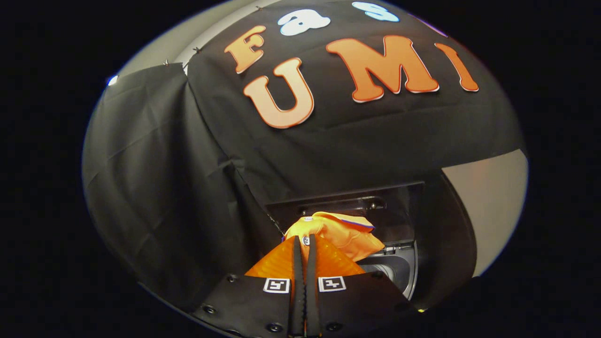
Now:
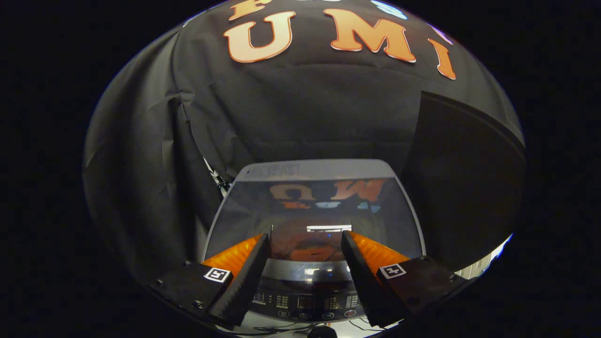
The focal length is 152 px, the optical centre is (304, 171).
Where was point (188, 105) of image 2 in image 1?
[242, 170]
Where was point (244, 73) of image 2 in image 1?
[284, 138]
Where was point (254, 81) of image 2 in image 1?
[295, 146]
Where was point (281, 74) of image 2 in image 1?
[318, 138]
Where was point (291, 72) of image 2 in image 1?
[326, 135]
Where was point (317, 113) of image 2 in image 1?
[359, 170]
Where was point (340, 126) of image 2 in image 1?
[380, 178]
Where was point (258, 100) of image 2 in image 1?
[304, 162]
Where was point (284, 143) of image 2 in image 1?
[335, 196]
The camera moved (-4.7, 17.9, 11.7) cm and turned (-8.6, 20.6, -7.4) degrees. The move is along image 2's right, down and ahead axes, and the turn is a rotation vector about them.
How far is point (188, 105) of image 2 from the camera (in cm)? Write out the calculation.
In image 1: (242, 170)
Lens distortion: too large to triangulate
Depth ~ 48.3 cm
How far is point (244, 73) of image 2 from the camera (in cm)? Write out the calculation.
In image 1: (284, 138)
Lens distortion: too large to triangulate
Depth ~ 47.5 cm
